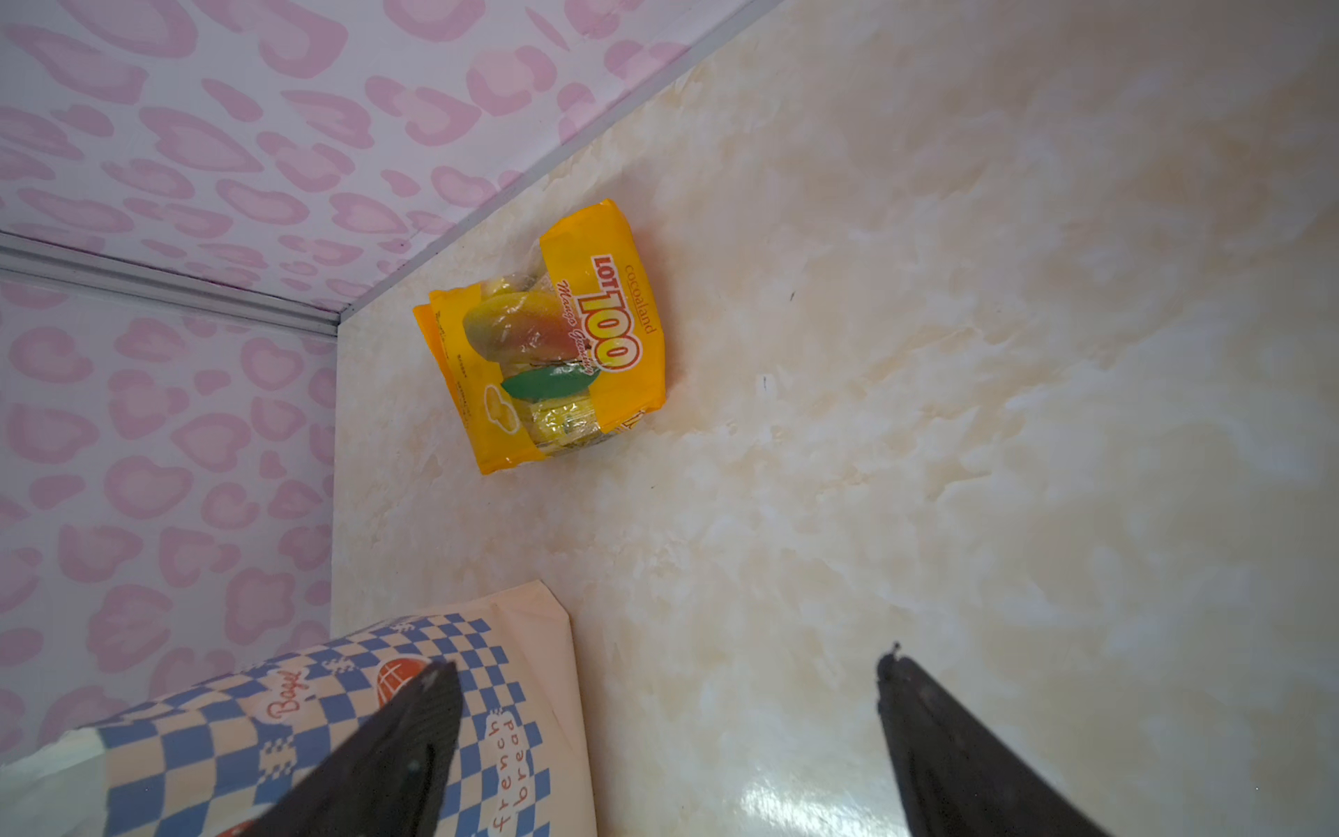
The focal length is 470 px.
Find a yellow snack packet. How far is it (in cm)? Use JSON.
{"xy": [546, 350], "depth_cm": 29.3}
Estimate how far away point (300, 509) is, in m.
0.68
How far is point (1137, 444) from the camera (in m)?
0.18
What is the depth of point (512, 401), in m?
0.30
